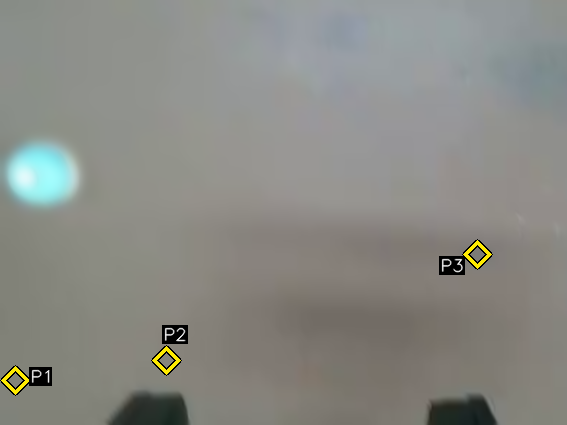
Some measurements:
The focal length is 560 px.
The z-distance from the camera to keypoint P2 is 25.0 inches.
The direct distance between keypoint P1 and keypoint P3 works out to 21.1 inches.
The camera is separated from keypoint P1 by 26.1 inches.
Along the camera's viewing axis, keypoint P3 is 22.3 inches out.
